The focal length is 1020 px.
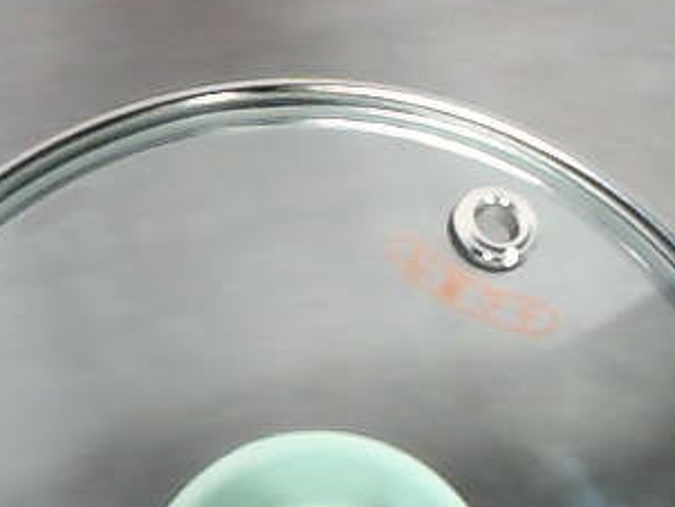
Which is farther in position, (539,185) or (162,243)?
(162,243)

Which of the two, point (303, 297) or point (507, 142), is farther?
point (303, 297)

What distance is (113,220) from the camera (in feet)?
1.318

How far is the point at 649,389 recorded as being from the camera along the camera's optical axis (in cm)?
40.2

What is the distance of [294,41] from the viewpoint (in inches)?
17.09

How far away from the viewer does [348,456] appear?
0.124 m

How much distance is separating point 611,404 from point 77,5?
10.64 inches

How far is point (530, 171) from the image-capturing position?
0.182 metres

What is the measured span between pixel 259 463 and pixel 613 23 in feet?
1.227

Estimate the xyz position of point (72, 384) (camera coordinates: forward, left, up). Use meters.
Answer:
(0.379, 0.099, -0.049)

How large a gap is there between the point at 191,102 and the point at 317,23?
0.275 metres

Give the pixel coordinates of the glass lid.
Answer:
(270, 308)

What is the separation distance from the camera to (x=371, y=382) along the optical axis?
0.392 metres

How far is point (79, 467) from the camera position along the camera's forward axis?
36.9 centimetres

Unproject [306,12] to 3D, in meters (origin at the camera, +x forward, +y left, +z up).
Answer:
(0.439, 0.013, 0.101)

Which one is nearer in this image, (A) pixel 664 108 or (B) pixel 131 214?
(B) pixel 131 214

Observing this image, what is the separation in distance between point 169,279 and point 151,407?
5.1 cm

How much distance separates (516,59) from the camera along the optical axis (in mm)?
442
